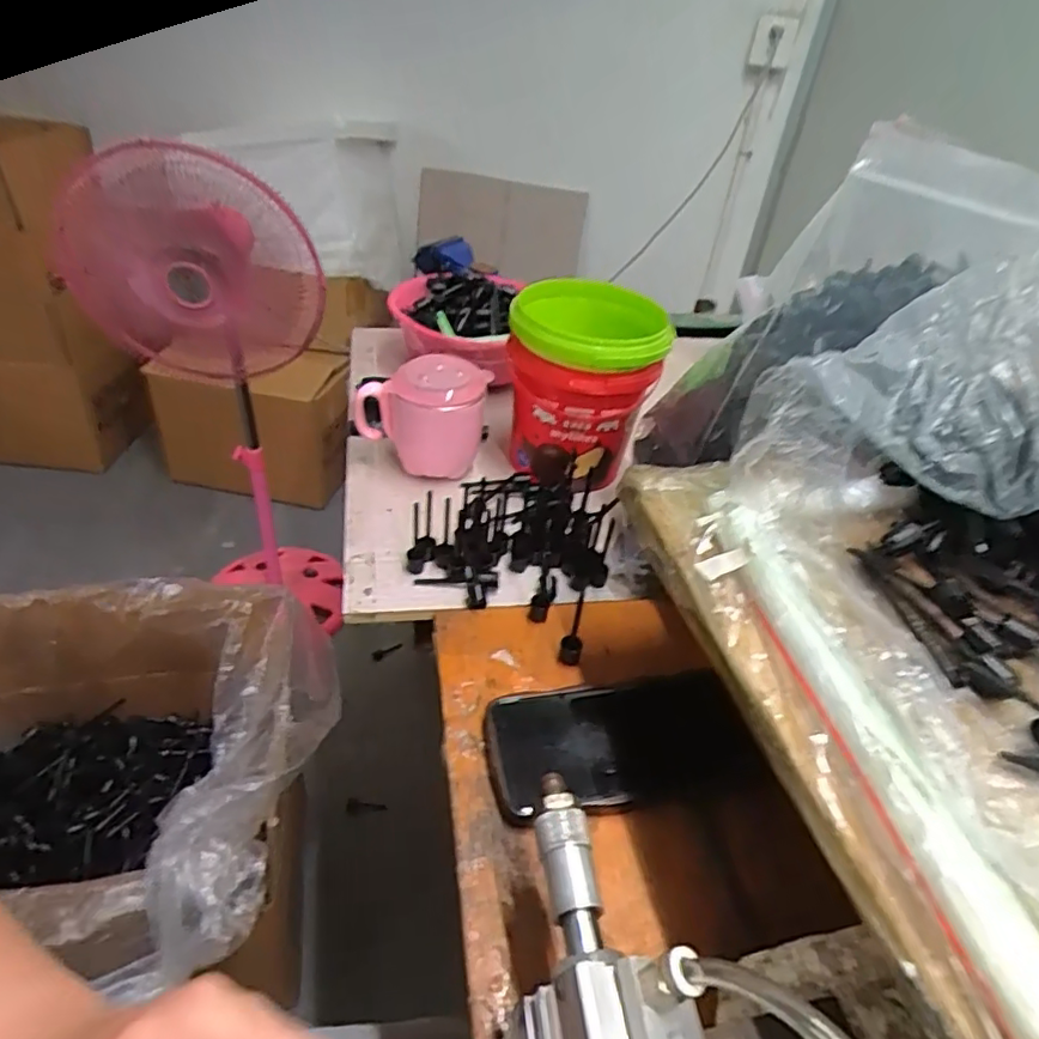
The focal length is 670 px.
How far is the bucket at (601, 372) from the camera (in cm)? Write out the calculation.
Edge pixels: (593, 280), (594, 491)
Physical size ~ 19.3 cm
Apparent size = sqrt((594 - 593)**2 + (491 - 280)**2) = 211 px
Depth = focal length * physical size / apparent size = 670 * 19.3 / 211 = 61.3 cm
